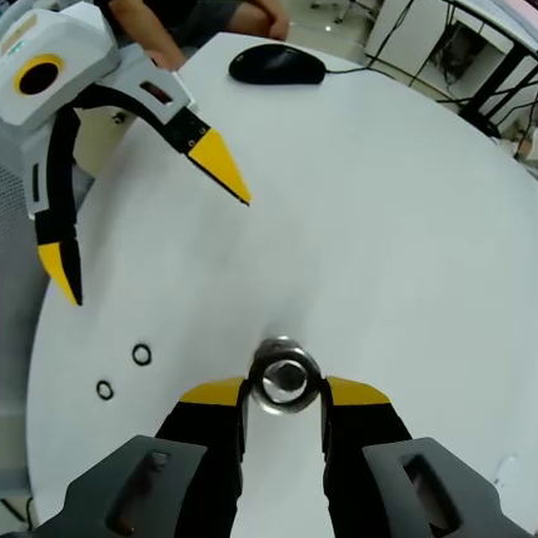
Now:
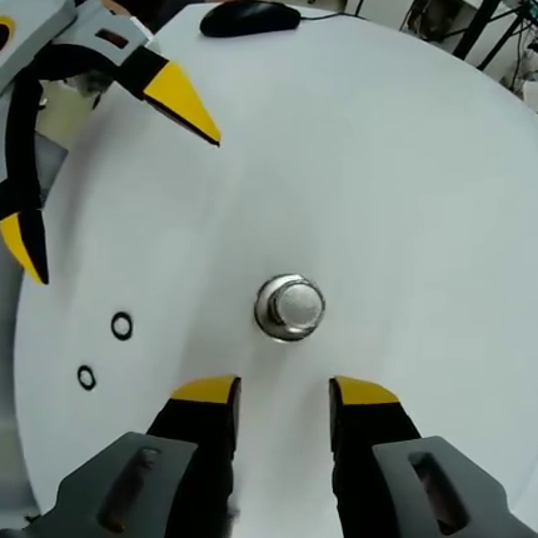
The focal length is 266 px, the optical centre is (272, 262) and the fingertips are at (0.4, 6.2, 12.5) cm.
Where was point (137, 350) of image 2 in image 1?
[153, 374]
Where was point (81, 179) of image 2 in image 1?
[108, 208]
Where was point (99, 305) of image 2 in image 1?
[121, 331]
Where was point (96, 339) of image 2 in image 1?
[117, 360]
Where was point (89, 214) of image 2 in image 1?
[115, 242]
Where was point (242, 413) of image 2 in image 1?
[248, 423]
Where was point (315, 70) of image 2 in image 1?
[333, 134]
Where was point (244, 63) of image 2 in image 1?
[269, 117]
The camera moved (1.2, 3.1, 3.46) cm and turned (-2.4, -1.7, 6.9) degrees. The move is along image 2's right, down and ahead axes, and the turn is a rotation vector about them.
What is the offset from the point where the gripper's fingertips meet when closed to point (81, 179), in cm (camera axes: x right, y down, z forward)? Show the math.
In image 1: (108, 208)
Lens distortion: too large to triangulate
Estimated depth ≈ 16.8 cm
Right of the camera ≈ -15.6 cm
Down from the camera ≈ -6.8 cm
From the fingertips = (right, down, depth) − fingertips = (-15.6, -6.8, 16.8) − (0.4, 6.2, 12.5) = (-16.0, -13.0, 4.3) cm
Between the fingers? no
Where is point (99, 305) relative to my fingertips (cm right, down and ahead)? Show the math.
In image 1: (121, 331)
Lens distortion: too large to triangulate
Estimated depth ≈ 15.1 cm
Right of the camera ≈ -11.8 cm
Down from the camera ≈ 3.0 cm
From the fingertips = (right, down, depth) − fingertips = (-11.8, 3.0, 15.1) − (0.4, 6.2, 12.5) = (-12.2, -3.2, 2.6) cm
Between the fingers? no
